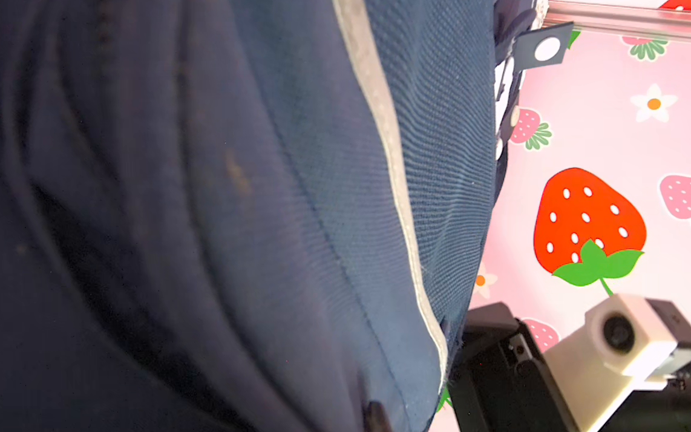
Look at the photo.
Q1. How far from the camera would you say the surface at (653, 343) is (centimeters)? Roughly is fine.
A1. 21 centimeters

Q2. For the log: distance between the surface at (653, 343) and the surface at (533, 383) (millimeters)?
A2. 72 millimeters

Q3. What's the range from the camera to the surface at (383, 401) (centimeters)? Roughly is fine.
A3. 12 centimeters

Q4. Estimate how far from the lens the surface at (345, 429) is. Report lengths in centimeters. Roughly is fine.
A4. 8 centimeters

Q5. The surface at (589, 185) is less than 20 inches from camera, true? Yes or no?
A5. No

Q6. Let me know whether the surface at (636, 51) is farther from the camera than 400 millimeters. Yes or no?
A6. Yes

